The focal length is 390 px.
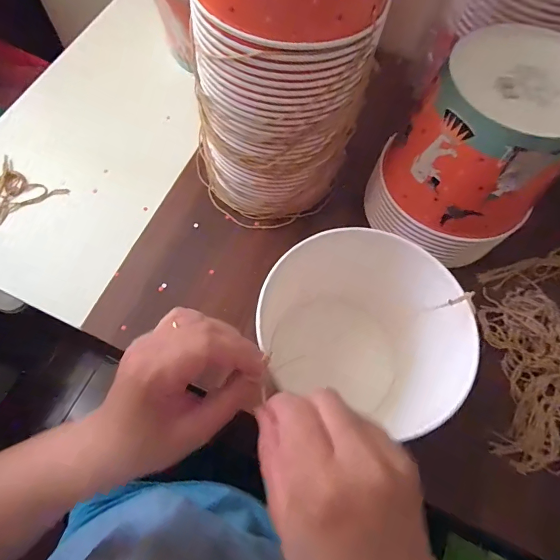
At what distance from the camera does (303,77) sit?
1.004 feet

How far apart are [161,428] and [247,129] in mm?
270

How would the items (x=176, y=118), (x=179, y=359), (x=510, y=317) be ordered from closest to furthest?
(x=179, y=359) → (x=510, y=317) → (x=176, y=118)

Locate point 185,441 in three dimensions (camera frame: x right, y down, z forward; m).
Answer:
(-0.059, 0.096, 0.239)

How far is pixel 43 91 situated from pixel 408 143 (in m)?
0.52

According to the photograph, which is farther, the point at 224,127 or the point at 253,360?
the point at 224,127

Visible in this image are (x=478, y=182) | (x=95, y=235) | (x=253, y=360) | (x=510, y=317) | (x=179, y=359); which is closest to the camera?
(x=179, y=359)

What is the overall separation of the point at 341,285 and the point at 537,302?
24.3 cm

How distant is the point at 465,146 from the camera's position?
333mm

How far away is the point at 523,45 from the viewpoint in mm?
341

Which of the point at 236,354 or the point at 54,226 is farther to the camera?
the point at 54,226

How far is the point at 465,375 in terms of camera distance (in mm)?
299

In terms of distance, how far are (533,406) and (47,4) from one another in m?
1.31

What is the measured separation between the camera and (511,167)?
0.33m

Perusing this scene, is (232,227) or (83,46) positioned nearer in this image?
(232,227)

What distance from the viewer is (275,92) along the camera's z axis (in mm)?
316

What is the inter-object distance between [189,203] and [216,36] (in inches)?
8.78

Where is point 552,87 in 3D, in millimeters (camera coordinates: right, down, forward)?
(220, -159, 330)

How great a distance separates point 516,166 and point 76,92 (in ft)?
1.94

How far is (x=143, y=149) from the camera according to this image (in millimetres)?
654

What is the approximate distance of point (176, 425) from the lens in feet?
0.76

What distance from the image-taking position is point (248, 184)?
1.421 feet

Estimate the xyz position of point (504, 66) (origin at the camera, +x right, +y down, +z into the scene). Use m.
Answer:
(0.189, -0.183, 0.339)
